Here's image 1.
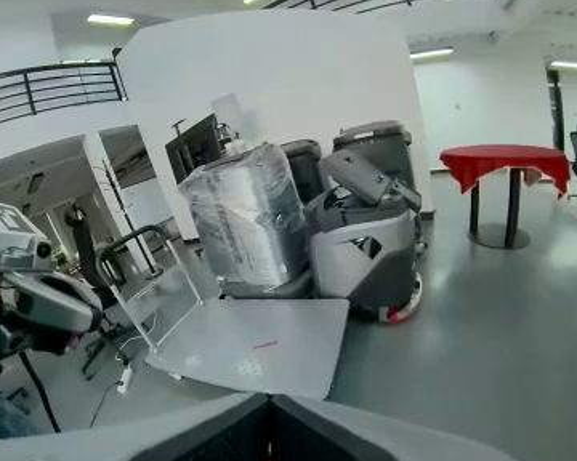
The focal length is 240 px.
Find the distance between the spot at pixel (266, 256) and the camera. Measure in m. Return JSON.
{"estimate_m": 1.48}
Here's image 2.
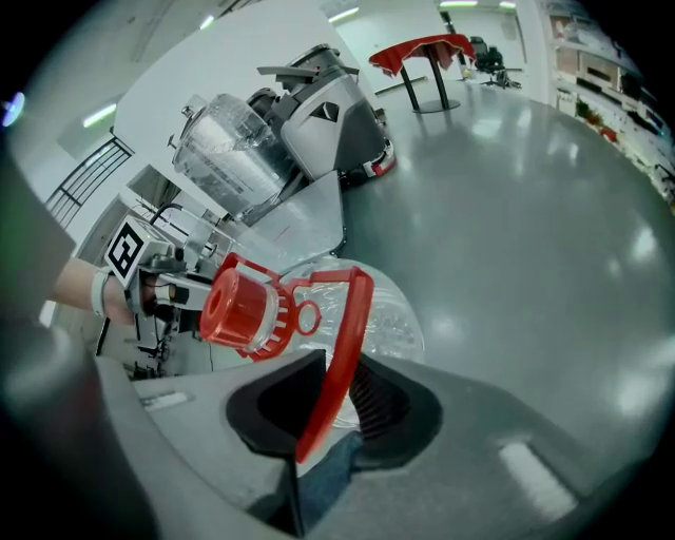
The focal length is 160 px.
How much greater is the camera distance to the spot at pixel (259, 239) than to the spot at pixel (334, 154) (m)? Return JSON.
{"estimate_m": 0.16}
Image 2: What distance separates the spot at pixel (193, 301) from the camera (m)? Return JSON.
{"estimate_m": 0.15}
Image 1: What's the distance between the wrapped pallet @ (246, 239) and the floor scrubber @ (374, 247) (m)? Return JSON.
{"estimate_m": 0.75}
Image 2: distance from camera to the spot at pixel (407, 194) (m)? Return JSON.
{"estimate_m": 0.75}
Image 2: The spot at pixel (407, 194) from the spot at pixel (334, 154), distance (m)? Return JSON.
{"estimate_m": 0.48}
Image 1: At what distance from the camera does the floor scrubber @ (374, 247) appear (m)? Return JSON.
{"estimate_m": 1.13}
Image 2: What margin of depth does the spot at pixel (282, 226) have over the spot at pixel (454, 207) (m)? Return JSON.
{"estimate_m": 0.28}
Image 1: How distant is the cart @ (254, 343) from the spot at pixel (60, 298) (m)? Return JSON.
{"estimate_m": 1.07}
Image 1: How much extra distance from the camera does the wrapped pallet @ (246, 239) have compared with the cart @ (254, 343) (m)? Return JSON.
{"estimate_m": 0.37}
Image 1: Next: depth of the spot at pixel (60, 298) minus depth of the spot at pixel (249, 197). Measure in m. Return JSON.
{"estimate_m": -1.26}
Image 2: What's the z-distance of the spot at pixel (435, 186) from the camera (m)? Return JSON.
{"estimate_m": 0.69}
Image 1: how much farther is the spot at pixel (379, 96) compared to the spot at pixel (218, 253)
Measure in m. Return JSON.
{"estimate_m": 0.64}
